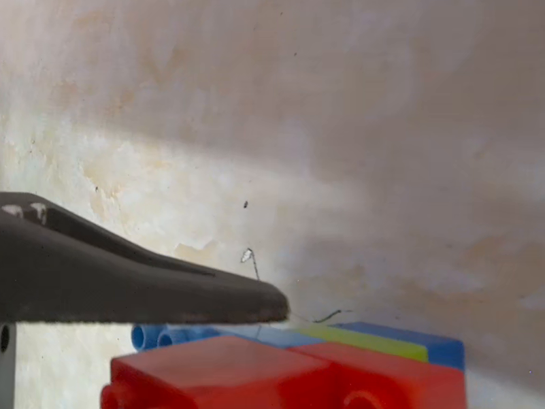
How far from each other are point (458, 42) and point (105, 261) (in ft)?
0.42

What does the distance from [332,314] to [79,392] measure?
209 mm

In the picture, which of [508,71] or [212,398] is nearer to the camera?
[212,398]

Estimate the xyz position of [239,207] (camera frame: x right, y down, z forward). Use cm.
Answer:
(-1.6, 0.1, 21.6)

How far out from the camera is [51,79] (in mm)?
370

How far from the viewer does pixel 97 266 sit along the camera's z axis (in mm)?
85

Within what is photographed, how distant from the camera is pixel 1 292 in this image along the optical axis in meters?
0.07

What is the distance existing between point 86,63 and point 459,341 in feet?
0.94

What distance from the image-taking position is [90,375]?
0.958 feet

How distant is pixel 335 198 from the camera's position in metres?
0.19

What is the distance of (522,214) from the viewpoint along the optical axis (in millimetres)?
153

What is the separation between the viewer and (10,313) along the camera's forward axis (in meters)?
0.08

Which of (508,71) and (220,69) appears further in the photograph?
(220,69)

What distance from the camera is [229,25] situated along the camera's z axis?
0.23m

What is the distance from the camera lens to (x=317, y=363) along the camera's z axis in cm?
11.2

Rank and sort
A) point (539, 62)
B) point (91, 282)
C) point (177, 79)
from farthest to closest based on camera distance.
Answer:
point (177, 79) > point (539, 62) > point (91, 282)

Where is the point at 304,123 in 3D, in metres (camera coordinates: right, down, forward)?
(0.010, -0.030, 0.197)

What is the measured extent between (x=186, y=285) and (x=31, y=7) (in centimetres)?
44.5

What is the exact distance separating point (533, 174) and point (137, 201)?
0.19 meters

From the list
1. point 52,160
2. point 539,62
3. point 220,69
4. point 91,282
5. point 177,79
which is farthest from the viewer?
point 52,160

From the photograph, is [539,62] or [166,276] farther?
[539,62]

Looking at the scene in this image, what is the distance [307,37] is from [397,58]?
0.04m

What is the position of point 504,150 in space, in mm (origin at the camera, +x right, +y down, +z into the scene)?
(59, -14, 156)
